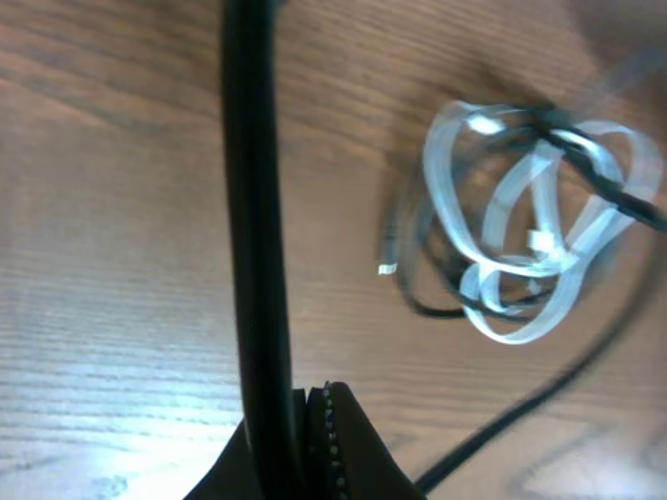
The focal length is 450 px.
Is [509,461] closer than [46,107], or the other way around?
[46,107]

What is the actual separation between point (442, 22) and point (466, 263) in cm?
16.6

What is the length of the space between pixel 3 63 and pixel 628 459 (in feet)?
1.75

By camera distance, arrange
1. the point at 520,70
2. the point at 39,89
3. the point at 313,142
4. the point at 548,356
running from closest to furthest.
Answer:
1. the point at 39,89
2. the point at 313,142
3. the point at 520,70
4. the point at 548,356

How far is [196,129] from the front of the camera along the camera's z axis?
254 mm

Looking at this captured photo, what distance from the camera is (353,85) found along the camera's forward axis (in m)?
0.29

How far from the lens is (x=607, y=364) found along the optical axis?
383 mm

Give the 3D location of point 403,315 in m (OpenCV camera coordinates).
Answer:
(0.047, 0.045, 0.310)

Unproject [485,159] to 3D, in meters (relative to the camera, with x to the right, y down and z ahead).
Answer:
(0.108, -0.065, 0.328)

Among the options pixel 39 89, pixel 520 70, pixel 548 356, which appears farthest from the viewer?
pixel 548 356

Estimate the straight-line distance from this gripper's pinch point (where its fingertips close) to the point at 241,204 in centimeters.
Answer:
18.8

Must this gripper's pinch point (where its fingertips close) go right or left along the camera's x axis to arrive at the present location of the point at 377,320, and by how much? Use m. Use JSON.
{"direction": "right", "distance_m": 0.035}

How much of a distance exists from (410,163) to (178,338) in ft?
0.61

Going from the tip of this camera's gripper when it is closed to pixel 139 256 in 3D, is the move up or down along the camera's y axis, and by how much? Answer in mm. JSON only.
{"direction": "up", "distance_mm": 30}

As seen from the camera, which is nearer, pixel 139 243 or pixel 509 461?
pixel 139 243

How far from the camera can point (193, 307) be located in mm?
258

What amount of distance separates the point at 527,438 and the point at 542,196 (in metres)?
0.19

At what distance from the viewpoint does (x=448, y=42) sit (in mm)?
313

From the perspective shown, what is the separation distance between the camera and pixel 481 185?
32.8 cm

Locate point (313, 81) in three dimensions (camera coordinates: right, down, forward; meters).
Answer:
(-0.013, -0.104, 0.278)

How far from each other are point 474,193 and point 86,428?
287mm

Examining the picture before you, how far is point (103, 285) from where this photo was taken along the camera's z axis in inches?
9.42

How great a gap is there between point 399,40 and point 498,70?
0.265 ft

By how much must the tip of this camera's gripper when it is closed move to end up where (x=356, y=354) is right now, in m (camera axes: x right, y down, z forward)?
(0.021, 0.035, 0.203)

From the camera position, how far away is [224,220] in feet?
0.86

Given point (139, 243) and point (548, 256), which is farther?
point (548, 256)

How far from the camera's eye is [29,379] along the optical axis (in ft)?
0.75
